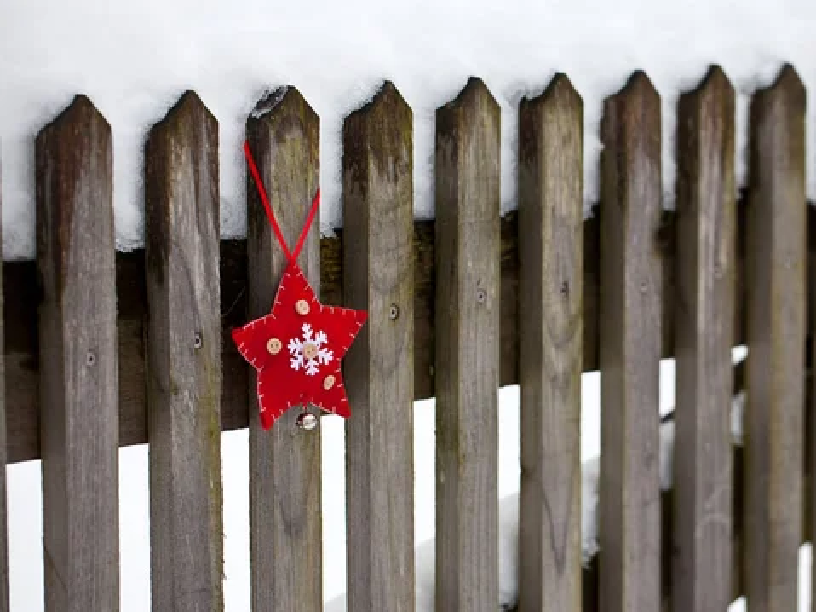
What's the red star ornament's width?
Just about 0.3 ft.
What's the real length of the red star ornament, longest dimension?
It's about 0.4 ft long.
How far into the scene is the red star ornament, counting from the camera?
It's 4.0 ft away.
